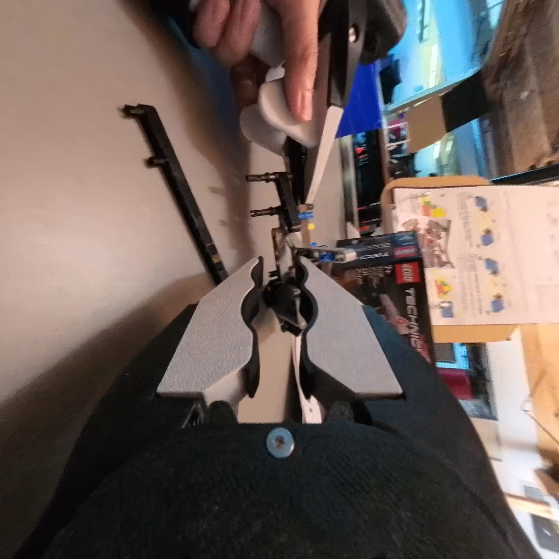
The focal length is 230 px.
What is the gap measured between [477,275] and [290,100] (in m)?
0.504

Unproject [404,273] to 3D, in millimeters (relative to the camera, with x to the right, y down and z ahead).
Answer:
(188, -9, 353)

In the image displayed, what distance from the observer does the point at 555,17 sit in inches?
147.84

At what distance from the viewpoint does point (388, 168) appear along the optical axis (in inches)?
70.43

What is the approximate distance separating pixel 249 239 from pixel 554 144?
637.8 cm

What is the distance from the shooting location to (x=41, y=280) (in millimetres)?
87

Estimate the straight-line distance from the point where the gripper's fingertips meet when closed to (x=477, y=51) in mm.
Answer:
7548

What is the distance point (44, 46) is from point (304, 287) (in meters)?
0.144

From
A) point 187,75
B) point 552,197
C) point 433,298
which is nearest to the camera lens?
point 187,75

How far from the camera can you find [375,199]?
6.525ft

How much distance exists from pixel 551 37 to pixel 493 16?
110.3cm

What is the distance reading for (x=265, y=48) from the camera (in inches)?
6.07

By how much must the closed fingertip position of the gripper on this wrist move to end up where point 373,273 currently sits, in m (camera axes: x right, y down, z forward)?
(0.149, 0.004, 0.221)

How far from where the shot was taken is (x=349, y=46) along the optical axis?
0.141m

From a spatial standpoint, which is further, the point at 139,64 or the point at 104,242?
the point at 139,64

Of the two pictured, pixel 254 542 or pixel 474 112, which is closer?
pixel 254 542

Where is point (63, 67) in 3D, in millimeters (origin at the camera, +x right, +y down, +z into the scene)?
(-92, -90, 100)

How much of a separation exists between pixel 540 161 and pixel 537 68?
165.5 centimetres

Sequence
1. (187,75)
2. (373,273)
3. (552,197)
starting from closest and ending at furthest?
(187,75), (373,273), (552,197)

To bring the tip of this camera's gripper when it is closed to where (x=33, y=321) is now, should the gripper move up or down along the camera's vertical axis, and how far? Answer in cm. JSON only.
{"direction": "down", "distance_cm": 2.9}

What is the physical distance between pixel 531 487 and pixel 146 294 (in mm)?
8021

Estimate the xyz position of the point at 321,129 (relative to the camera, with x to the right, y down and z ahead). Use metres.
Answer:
(0.029, -0.103, 0.160)

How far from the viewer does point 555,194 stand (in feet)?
1.619

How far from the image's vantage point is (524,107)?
4.595 meters

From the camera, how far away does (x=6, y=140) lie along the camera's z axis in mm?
83

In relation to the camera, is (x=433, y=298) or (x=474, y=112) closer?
(x=433, y=298)

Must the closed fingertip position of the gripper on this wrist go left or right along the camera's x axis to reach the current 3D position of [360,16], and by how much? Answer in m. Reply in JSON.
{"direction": "right", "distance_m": 0.048}
